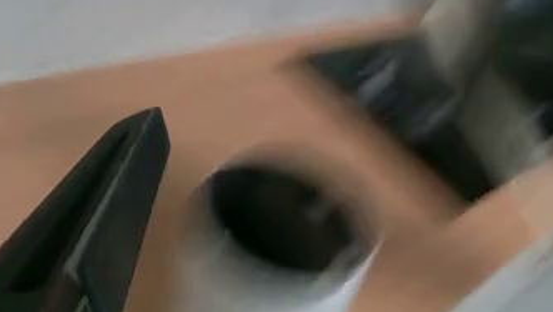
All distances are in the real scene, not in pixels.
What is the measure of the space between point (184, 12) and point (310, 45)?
27.4cm

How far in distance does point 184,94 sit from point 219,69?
0.349ft

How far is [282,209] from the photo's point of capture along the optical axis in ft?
1.457

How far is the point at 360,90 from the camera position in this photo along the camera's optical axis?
3.229 feet

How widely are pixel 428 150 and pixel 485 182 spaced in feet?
0.350

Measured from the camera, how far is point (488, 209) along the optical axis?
81.9 cm

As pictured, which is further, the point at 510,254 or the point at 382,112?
the point at 382,112

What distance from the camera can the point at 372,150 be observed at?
85.7 centimetres

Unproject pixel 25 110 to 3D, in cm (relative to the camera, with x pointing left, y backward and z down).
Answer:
(32.6, -73.9, -6.0)

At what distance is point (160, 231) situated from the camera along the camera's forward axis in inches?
24.64

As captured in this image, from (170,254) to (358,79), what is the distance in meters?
0.545

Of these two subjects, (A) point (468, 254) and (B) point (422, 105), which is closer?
(A) point (468, 254)

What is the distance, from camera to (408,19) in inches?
50.79

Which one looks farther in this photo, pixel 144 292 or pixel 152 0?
pixel 152 0

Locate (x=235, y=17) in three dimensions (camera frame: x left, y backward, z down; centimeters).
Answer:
(7.2, -98.7, -25.2)

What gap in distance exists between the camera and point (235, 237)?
42.0cm

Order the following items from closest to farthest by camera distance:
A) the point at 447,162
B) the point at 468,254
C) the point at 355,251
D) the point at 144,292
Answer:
the point at 355,251, the point at 144,292, the point at 468,254, the point at 447,162

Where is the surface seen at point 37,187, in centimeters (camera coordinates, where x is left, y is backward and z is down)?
(27.1, -64.5, 3.6)

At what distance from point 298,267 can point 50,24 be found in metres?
0.558

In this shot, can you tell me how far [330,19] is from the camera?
3.841 ft

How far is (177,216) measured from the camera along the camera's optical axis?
65.6 cm

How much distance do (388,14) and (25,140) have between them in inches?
35.12

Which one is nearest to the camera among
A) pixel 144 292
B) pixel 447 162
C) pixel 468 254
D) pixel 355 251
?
pixel 355 251
